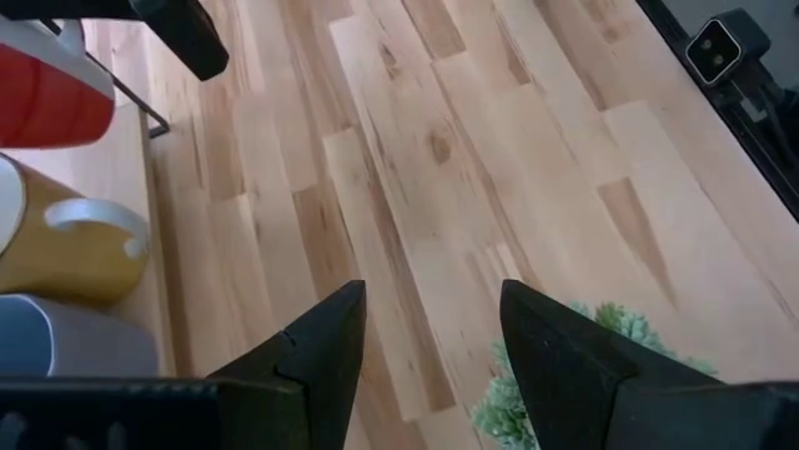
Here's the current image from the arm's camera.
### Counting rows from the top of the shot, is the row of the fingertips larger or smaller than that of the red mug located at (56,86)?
larger

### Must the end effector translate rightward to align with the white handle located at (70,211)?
no

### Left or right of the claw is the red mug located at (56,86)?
left

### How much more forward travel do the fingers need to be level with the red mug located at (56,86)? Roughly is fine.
17 cm

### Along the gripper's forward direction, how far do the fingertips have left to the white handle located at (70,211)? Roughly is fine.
14 cm

